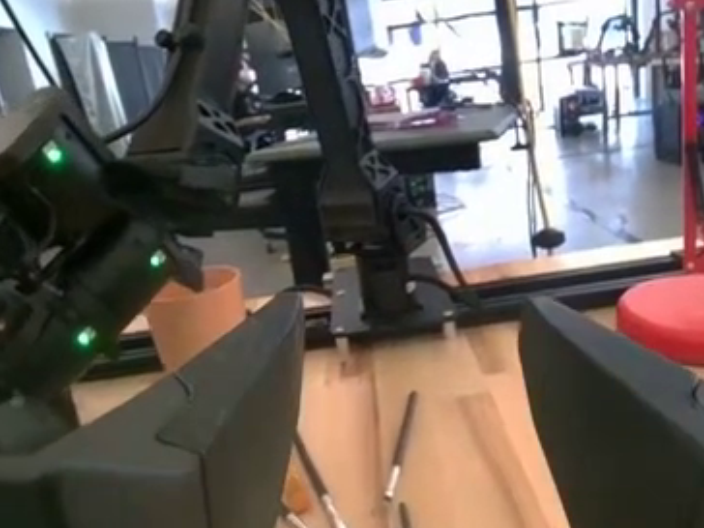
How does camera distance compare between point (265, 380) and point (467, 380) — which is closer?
point (265, 380)

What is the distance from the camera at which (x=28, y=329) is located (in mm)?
319

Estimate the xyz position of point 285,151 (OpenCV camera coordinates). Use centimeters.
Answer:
(-12.0, -20.2, 112.8)

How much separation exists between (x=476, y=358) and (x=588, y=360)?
0.498 meters

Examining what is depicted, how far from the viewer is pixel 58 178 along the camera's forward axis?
0.325m

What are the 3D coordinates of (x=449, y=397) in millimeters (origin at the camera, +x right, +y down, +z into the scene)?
(80, 109, 511)

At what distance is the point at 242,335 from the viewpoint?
0.087m

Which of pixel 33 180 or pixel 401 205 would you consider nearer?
pixel 33 180

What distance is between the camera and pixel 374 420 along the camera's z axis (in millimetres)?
498

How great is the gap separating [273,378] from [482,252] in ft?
10.401

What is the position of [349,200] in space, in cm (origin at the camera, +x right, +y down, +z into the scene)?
(-0.3, -6.0, 58.9)

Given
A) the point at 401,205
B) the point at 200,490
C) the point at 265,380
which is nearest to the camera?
the point at 200,490

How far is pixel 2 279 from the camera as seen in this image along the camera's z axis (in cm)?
31.5

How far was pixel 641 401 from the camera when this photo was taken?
6.9cm

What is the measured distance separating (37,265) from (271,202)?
840 mm

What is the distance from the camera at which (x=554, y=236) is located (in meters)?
1.247

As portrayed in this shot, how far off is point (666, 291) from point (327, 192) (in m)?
0.330

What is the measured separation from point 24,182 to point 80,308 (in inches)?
2.82

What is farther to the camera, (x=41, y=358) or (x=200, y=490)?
(x=41, y=358)

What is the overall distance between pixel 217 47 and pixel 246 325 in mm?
367

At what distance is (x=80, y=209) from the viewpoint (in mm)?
337

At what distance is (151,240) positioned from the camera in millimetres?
372

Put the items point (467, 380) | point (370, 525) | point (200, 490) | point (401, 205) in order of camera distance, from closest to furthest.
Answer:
point (200, 490), point (370, 525), point (467, 380), point (401, 205)
